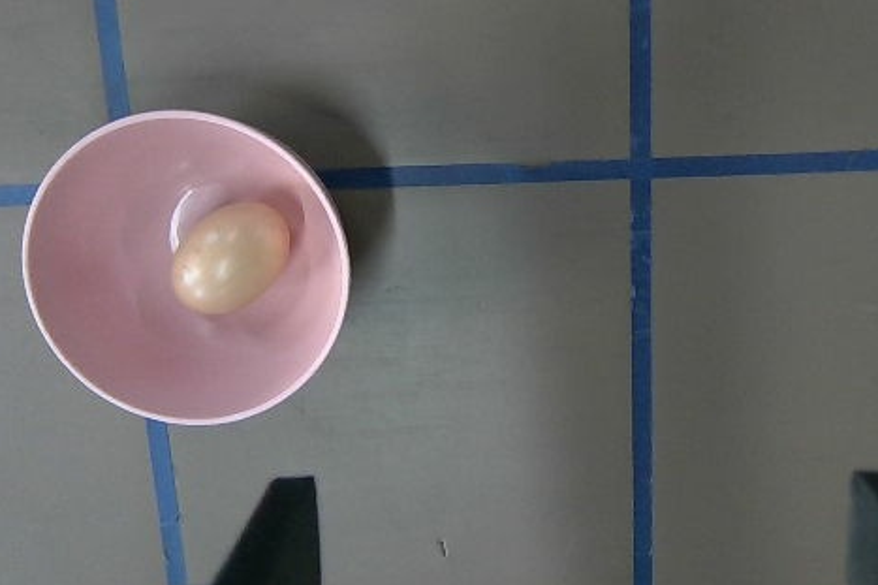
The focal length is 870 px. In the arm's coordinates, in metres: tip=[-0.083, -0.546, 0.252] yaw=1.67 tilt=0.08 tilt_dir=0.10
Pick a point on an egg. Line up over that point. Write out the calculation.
Egg: pixel (232, 256)
Going straight down, the gripper lands at: (537, 204)
Gap right in the image ≈ -0.139 m
Gap up in the image ≈ -0.018 m
Image right, in the arm's axes = (cos(yaw), sin(yaw)) = (cos(1.67), sin(1.67)) = (-0.099, 0.995)
Image up, in the arm's axes = (-sin(yaw), cos(yaw)) = (-0.995, -0.099)
Move = gap right × image right + gap up × image up = -0.139 × (-0.099, 0.995) + (-0.018) × (-0.995, -0.099) = (0.032, -0.137) m
New position = tip + move = (-0.083, -0.546) + (0.032, -0.137) = (-0.051, -0.683) m
Distance to move = √(0.032² + (-0.137)²) = 0.141 m
Lined up to begin with (within 0.02 m)? 0.141 ≥ 0.02, so no
